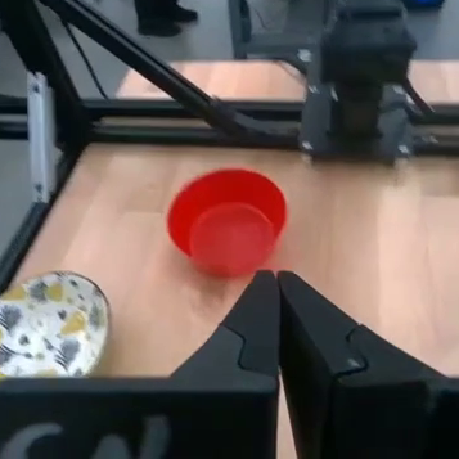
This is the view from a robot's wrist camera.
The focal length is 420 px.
From the camera's view, does the patterned yellow bowl at x=40, y=336 sit to the right or to the left of the red bowl at x=228, y=208?
left
what vertical direction in the picture gets the gripper away from the patterned yellow bowl at x=40, y=336, down or up?
up
On the screen, to get to the red bowl at x=228, y=208, which vertical direction does the patterned yellow bowl at x=40, y=336 need to take?
up
